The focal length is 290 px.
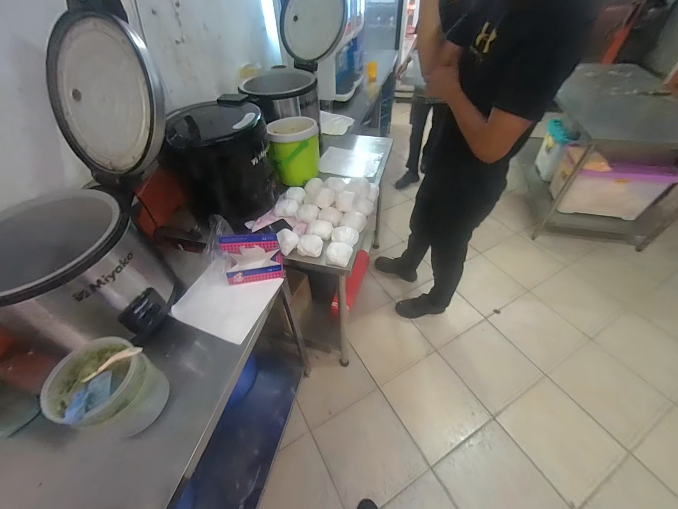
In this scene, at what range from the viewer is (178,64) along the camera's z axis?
1090 millimetres

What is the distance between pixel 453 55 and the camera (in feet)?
3.053

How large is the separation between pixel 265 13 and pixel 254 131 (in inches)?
48.60

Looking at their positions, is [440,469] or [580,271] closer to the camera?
[440,469]

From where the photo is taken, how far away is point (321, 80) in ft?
5.744

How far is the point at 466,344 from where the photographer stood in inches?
66.96

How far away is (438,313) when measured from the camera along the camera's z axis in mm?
1754

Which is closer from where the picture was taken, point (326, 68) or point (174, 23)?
point (174, 23)

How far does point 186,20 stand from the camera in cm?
108.0

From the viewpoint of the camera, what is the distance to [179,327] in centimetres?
89.5

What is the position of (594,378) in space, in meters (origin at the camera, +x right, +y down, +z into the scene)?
(1.317, 0.639, 1.488)

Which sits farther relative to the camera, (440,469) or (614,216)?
(614,216)

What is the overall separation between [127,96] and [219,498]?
4.499ft

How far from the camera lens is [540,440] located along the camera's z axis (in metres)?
1.388

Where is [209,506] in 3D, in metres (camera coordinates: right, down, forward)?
(-0.484, 0.943, 1.081)

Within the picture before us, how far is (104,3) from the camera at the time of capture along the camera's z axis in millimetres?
642

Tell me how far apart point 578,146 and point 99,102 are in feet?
8.094

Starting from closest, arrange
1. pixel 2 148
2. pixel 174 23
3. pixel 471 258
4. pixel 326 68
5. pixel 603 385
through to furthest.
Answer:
pixel 2 148 < pixel 174 23 < pixel 603 385 < pixel 326 68 < pixel 471 258

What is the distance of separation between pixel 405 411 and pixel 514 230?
68.25 inches

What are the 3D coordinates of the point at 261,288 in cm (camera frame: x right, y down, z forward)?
(-24.9, 11.0, 93.0)

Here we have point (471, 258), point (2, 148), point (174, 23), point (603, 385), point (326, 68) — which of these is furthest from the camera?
point (471, 258)

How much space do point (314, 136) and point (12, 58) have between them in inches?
32.82

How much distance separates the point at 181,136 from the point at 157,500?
3.246 ft
